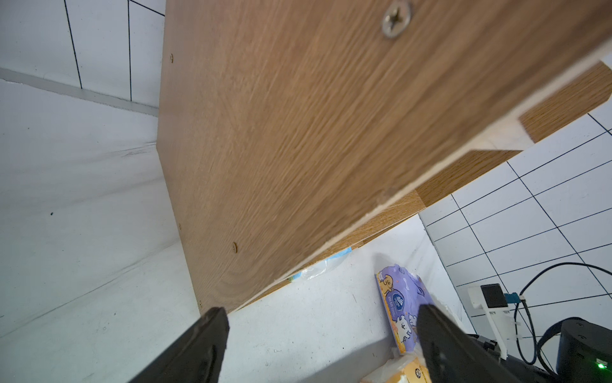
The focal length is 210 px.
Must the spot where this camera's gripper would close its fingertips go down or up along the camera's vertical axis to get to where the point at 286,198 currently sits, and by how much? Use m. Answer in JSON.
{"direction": "up", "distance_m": 0.047}

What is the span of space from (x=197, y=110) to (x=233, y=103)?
0.228 feet

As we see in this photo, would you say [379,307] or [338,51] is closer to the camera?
[338,51]

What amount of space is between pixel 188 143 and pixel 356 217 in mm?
195

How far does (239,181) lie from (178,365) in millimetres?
91

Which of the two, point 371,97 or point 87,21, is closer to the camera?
point 371,97

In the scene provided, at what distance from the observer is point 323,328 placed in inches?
13.34

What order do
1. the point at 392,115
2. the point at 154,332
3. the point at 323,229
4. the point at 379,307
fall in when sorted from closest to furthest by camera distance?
the point at 392,115 < the point at 323,229 < the point at 154,332 < the point at 379,307

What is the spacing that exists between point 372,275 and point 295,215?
0.42 metres

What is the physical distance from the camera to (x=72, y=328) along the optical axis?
20.1 cm

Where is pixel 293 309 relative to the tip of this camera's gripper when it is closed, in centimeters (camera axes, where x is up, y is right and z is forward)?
(-11.9, -2.7, 23.0)

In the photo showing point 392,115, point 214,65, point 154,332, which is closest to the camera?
point 392,115

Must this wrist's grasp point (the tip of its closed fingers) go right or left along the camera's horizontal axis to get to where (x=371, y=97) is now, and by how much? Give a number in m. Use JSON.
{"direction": "right", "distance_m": 0.019}

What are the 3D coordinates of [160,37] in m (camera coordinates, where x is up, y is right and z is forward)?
(0.205, -0.214, 0.304)

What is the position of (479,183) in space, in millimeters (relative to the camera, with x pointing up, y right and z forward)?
(21, 494, 626)

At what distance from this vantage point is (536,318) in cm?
52.9

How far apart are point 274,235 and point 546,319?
2.499ft

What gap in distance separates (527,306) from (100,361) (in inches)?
32.84

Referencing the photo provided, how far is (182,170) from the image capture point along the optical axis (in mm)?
236

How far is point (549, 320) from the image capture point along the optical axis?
512 millimetres

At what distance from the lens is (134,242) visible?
0.26 metres

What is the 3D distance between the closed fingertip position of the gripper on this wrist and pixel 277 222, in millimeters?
42

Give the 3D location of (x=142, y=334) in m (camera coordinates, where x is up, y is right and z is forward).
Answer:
(-0.142, -0.178, 0.225)

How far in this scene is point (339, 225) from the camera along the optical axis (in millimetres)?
81

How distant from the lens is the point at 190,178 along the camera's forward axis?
0.22 meters

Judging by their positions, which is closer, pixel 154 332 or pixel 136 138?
pixel 154 332

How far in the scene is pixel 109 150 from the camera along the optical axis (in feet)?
0.97
